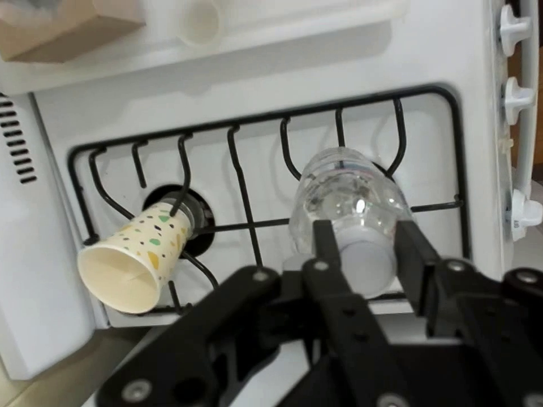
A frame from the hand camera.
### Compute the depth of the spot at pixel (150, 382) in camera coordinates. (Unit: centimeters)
8.2cm

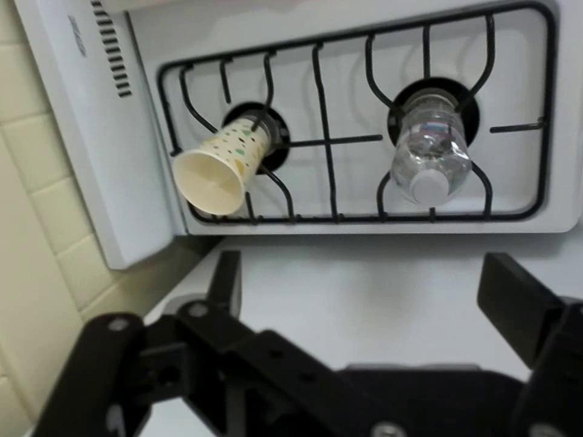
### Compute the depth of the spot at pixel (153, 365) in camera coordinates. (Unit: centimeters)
11.0cm

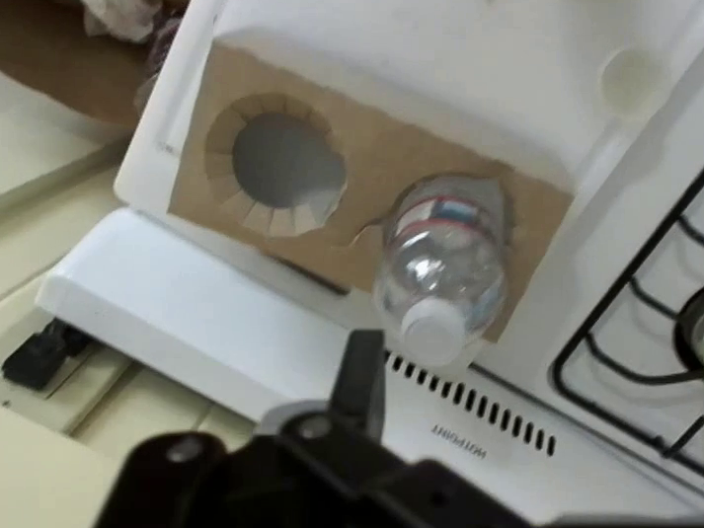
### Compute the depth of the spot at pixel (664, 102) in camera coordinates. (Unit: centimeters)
43.6cm

